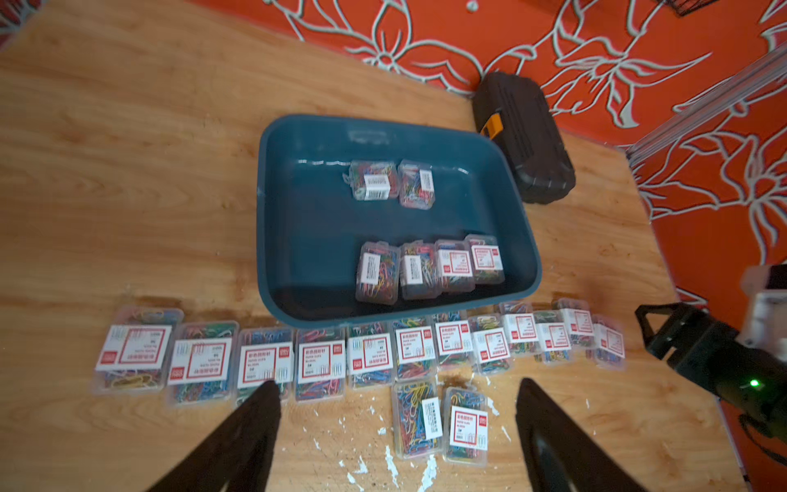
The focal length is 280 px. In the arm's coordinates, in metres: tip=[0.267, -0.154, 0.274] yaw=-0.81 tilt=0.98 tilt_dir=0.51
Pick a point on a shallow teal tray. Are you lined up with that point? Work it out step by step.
Shallow teal tray: pixel (315, 230)
Going straight down, the gripper lands at: (324, 389)
Error right in the image: about -0.030 m
Error up in the image: about 0.178 m
Image right, in the arm's axes = (cos(yaw), sin(yaw)) = (cos(-0.81), sin(-0.81)) = (0.689, -0.724)
Image up, in the arm's axes = (-sin(yaw), cos(yaw)) = (0.724, 0.689)
Move = error right * image right + error up * image up = -0.030 * (0.689, -0.724) + 0.178 * (0.724, 0.689) = (0.108, 0.144) m
Goal = tip + move = (0.267, -0.154) + (0.108, 0.144) = (0.375, -0.010) m
Length of the move = sqrt(0.108^2 + 0.144^2) = 0.180 m
Lined up (within 0.02 m)? 0.180 >= 0.02, so no
